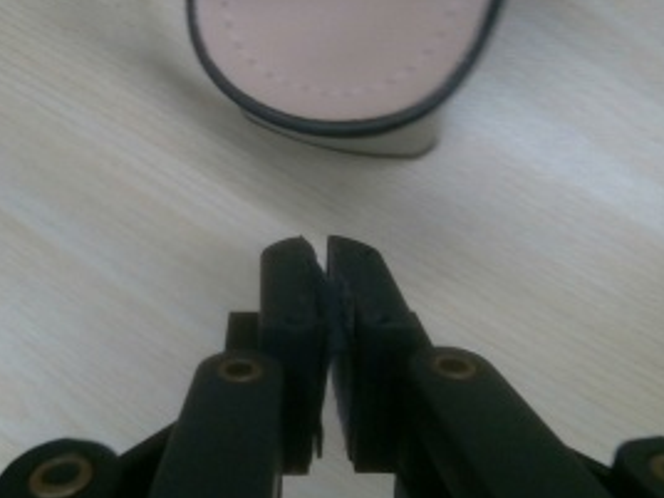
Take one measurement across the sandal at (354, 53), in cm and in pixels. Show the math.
Actual size ≈ 7.1 cm
Edges: (196, 53), (481, 53)
Size in pixels = 481 - 196 = 285 px
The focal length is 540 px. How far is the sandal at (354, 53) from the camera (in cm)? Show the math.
Distance = focal length × actual size / size in pixels = 540 × 7.1 / 285 = 13.5 cm
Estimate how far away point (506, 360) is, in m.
0.134
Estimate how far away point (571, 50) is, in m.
0.128
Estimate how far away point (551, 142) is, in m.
0.130
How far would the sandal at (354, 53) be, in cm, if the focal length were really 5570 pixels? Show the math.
Distance = focal length × actual size / size in pixels = 5570 × 7.1 / 285 = 138.8 cm
